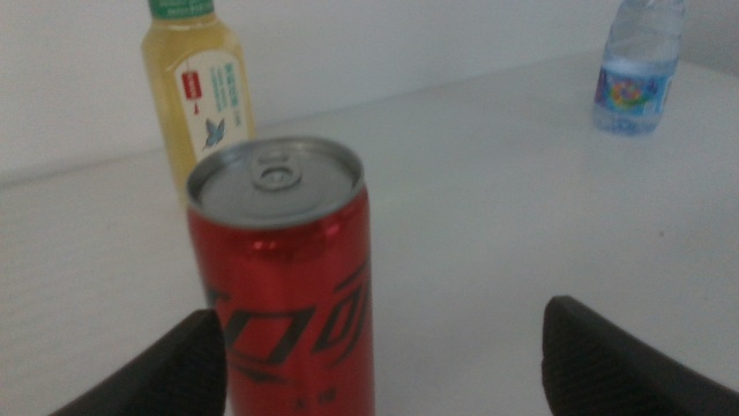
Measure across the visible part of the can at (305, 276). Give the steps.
Actual span ~ 5.5 cm
Endpoints: (202, 280), (369, 274)
Span in the image = sqrt((369 - 202)**2 + (280 - 274)**2) = 167 px
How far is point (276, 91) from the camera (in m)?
0.549
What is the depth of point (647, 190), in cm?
43.1
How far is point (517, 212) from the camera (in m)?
0.408
